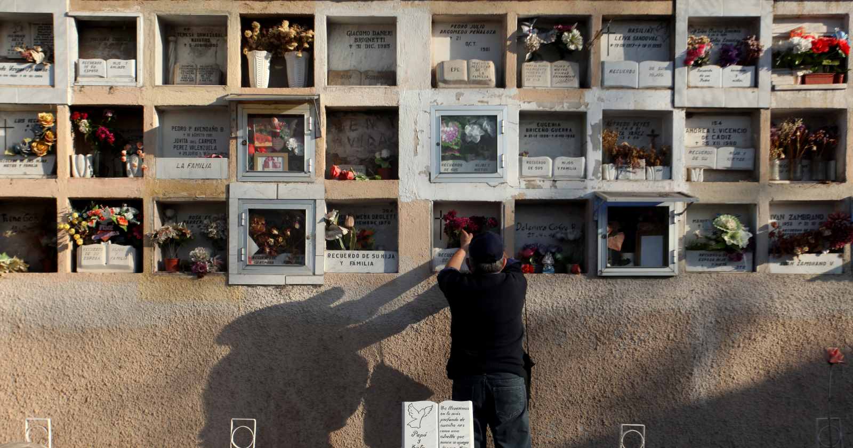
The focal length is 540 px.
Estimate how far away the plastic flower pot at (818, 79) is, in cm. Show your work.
Edges: (802, 79), (835, 79)
True size ~ 31.6 cm
Size in pixels = 835 - 802 = 33 px
Depth = focal length * true size / size in pixels = 540 * 31.6 / 33 = 517.1 cm
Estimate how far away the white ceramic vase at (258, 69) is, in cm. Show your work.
Edges: (258, 50), (258, 88)
True size ~ 36.1 cm
Size in pixels = 88 - 50 = 38 px
Depth = focal length * true size / size in pixels = 540 * 36.1 / 38 = 513.0 cm
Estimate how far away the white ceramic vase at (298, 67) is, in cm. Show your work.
Edges: (296, 51), (296, 87)
True size ~ 35.3 cm
Size in pixels = 87 - 51 = 36 px
Depth = focal length * true size / size in pixels = 540 * 35.3 / 36 = 529.5 cm
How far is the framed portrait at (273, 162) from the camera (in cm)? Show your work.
Edges: (253, 162), (288, 162)
True size ~ 33.1 cm
Size in pixels = 288 - 253 = 35 px
Depth = focal length * true size / size in pixels = 540 * 33.1 / 35 = 510.7 cm
